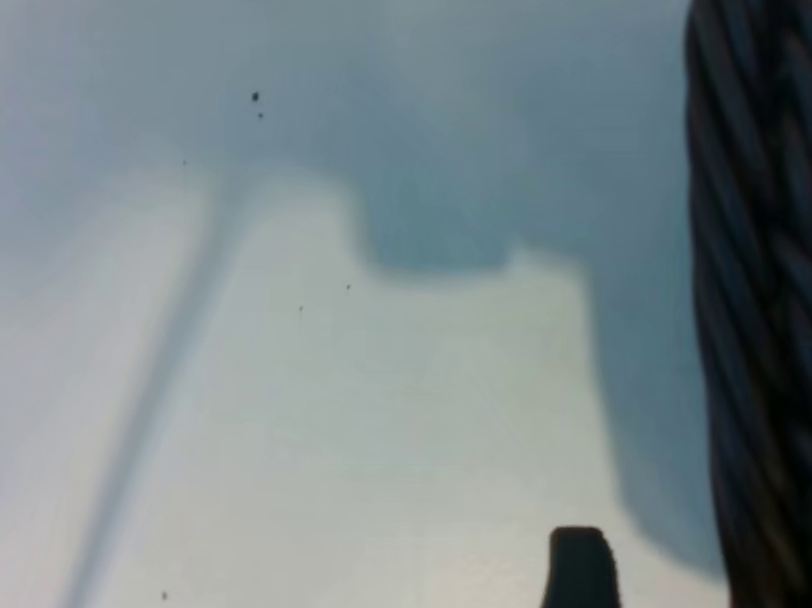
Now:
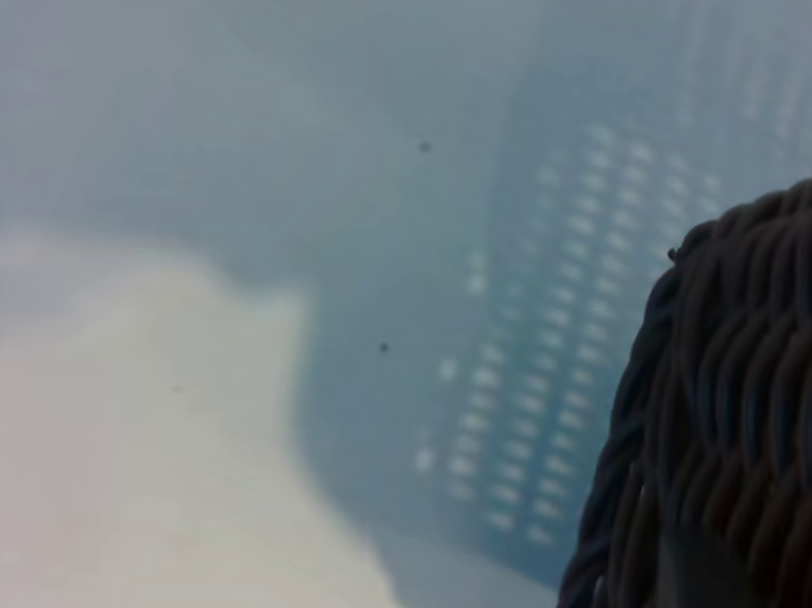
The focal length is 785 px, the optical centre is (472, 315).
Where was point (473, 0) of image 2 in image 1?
out of view
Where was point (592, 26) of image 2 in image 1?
out of view
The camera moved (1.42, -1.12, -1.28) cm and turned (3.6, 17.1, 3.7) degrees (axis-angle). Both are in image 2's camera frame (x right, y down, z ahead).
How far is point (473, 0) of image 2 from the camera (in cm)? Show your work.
Same point in image 1: out of view, so can't triangulate
Estimated depth ≈ 16.0 cm
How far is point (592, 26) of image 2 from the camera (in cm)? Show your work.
Same point in image 1: out of view, so can't triangulate
Estimated depth ≈ 16.9 cm
